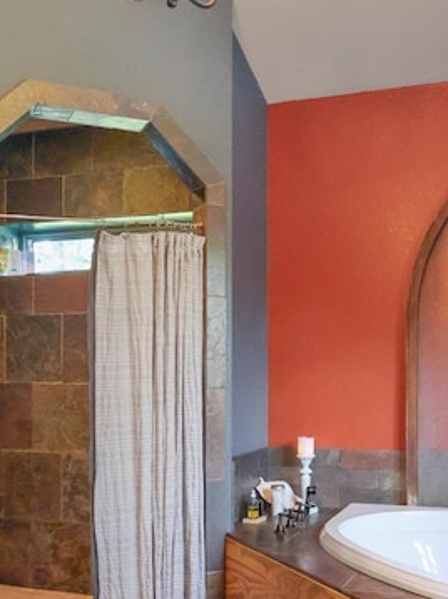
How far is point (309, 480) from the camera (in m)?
3.478
